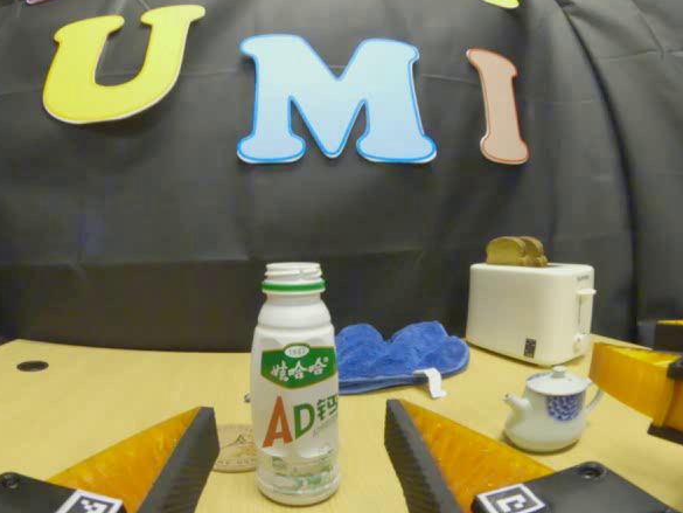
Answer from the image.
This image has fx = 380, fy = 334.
10 cm — is the round coaster at pixel (235,449) closer than that to the camera? True or false? Answer: False.
Estimate depth: the surface at (182,26). In cm, please. Answer: 57.6 cm.
What distance is the surface at (500,422) from the camera at (cm)? Answer: 34.2 cm.
Estimate depth: the surface at (315,67). In cm, please. Answer: 63.4 cm.
Say the depth of the surface at (482,83). In cm, please. Answer: 70.5 cm.
Is the surface at (36,411) nearer to the point the photo was taken from than the surface at (69,196)? True or false? Answer: True.
What is the distance between the camera and the surface at (604,145) (cm)? Answer: 72.4 cm.
